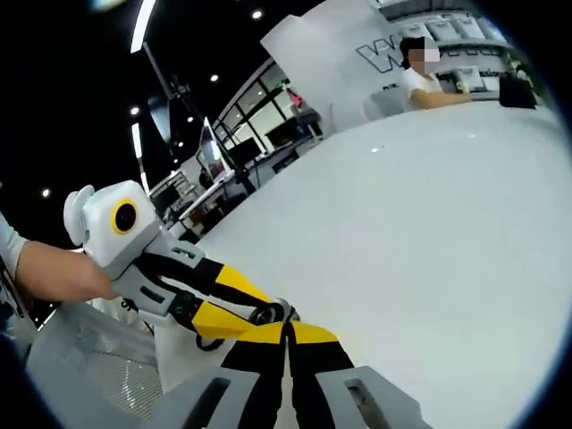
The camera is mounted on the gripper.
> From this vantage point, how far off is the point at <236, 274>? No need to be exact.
6 inches.
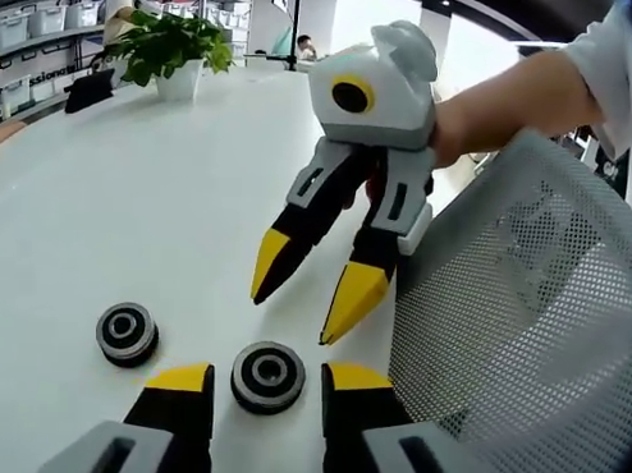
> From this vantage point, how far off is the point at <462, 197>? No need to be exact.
9 inches.
